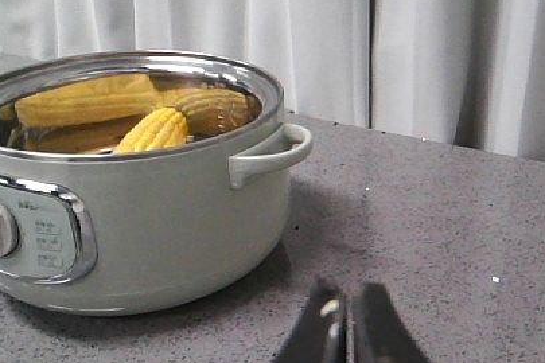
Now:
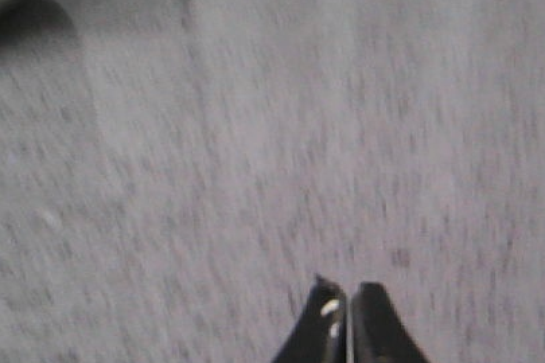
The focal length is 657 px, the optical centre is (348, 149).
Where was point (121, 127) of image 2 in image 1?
out of view
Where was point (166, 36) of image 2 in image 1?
hidden
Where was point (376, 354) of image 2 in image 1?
on the gripper
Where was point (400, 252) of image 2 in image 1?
out of view
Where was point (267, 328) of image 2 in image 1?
out of view
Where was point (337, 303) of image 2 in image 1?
on the gripper
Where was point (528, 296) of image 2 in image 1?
out of view
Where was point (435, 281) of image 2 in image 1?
out of view
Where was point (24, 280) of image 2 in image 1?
out of view
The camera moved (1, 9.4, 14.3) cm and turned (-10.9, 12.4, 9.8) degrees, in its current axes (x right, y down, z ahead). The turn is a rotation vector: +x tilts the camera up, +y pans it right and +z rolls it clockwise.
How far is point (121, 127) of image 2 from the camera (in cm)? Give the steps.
Same point in image 1: out of view, so can't triangulate
Depth by eye ≈ 27.3 cm
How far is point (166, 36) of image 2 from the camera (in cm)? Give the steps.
Same point in image 1: hidden, so can't triangulate
Depth by eye ≈ 34.7 cm
